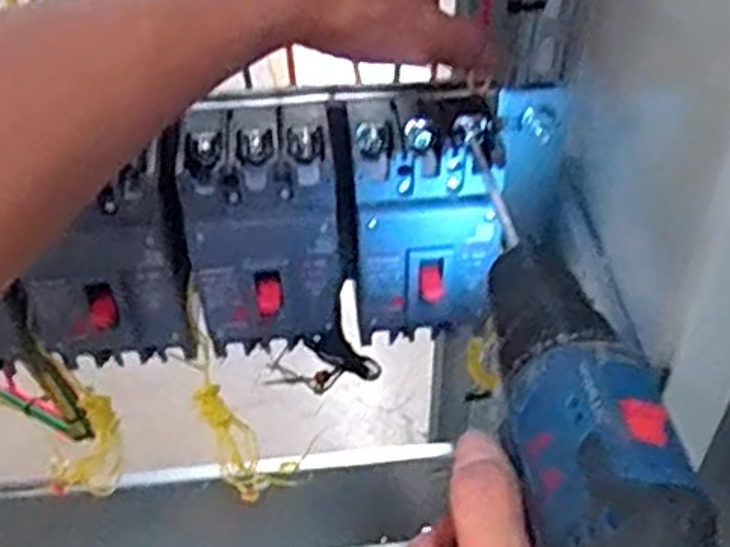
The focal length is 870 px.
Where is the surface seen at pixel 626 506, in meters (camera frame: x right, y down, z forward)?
(0.080, 0.071, 0.259)

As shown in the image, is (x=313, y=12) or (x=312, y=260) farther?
(x=312, y=260)

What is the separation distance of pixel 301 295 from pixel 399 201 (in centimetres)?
7.2

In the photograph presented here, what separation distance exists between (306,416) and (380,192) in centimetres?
108.5

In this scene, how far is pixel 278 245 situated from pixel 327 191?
3.6 cm

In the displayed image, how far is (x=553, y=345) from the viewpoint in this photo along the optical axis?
1.024ft

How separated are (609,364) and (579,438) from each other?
0.097 ft

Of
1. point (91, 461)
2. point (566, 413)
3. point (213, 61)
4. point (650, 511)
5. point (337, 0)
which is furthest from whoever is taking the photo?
point (91, 461)

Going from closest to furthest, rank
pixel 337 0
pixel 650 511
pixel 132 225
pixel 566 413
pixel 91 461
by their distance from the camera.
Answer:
pixel 650 511
pixel 566 413
pixel 337 0
pixel 132 225
pixel 91 461

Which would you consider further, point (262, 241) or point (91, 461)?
point (91, 461)

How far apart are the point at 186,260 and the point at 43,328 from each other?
89 millimetres

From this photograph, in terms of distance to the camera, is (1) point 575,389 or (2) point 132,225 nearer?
(1) point 575,389

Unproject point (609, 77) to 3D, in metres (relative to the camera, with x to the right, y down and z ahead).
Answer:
(0.129, -0.103, 0.463)

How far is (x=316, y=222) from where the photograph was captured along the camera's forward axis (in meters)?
0.43

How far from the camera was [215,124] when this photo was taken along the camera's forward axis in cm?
45.0

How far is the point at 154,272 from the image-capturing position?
444mm

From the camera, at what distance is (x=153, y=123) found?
0.33m

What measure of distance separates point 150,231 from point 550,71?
0.738ft

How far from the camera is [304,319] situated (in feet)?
1.55

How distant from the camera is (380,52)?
39.6 cm

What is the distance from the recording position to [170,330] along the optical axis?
1.559ft

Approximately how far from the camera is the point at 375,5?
38.4cm

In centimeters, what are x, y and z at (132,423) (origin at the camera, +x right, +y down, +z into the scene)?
(-35.2, 22.8, 131.5)
